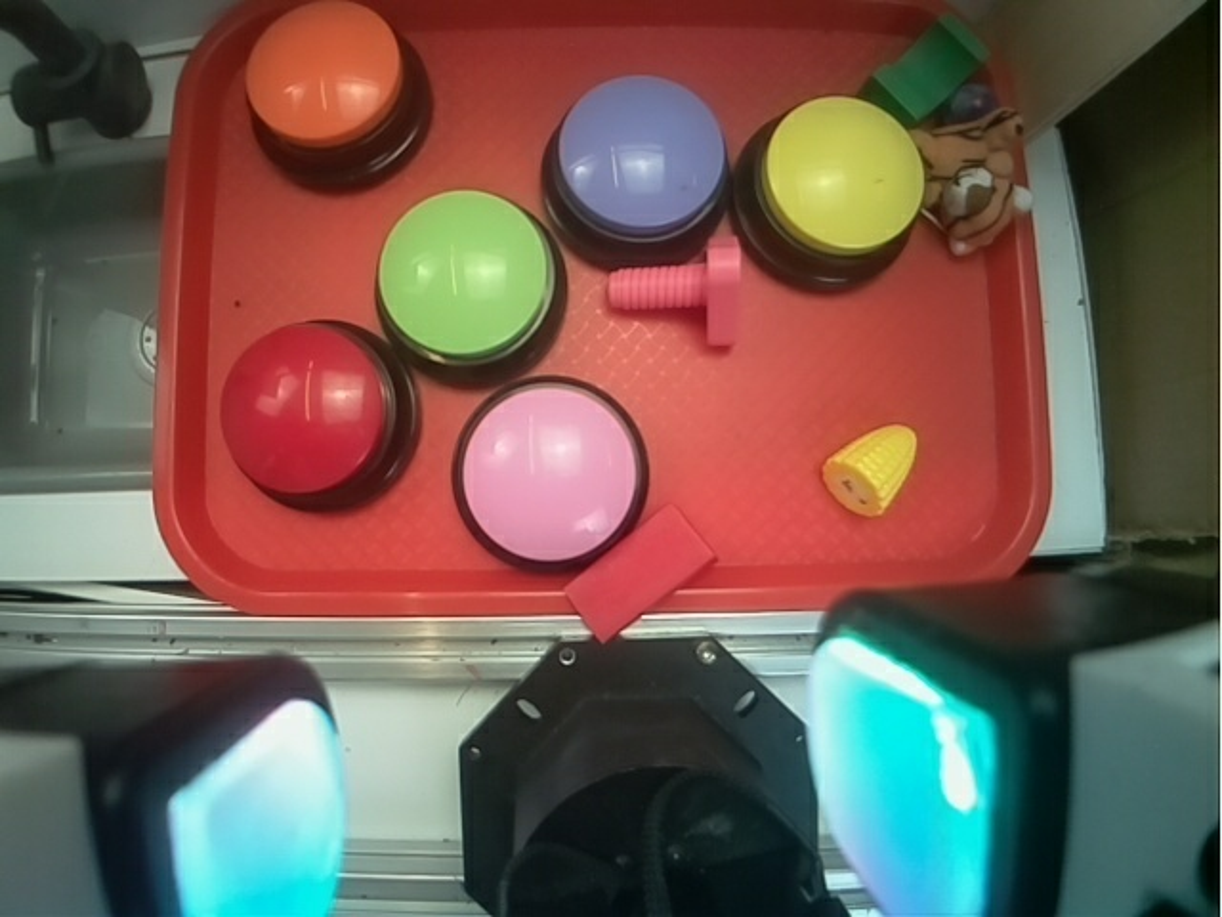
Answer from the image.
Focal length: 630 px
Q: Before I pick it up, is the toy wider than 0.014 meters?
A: yes
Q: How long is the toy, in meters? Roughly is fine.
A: Roughly 0.05 meters.
